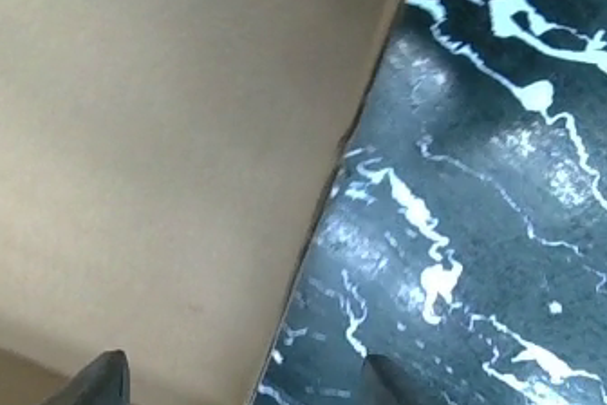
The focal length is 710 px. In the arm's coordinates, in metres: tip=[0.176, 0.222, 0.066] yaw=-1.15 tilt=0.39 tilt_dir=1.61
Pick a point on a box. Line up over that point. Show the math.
Box: at (15, 100)
Spot straight below the gripper: (319, 225)
Error right in the image ≈ -0.086 m
Error up in the image ≈ 0.022 m
Image right, in the arm's axes = (cos(yaw), sin(yaw)) = (cos(-1.15), sin(-1.15)) = (0.408, -0.913)
Image up, in the arm's axes = (-sin(yaw), cos(yaw)) = (0.913, 0.408)
Move = error right × image right + error up × image up = -0.086 × (0.408, -0.913) + 0.022 × (0.913, 0.408) = (-0.015, 0.087) m
New position = tip + move = (0.176, 0.222) + (-0.015, 0.087) = (0.161, 0.309) m
Length of the move = √((-0.015)² + 0.087²) = 0.088 m
Lined up before the move (within 0.02 m)? 0.088 ≥ 0.02, so no
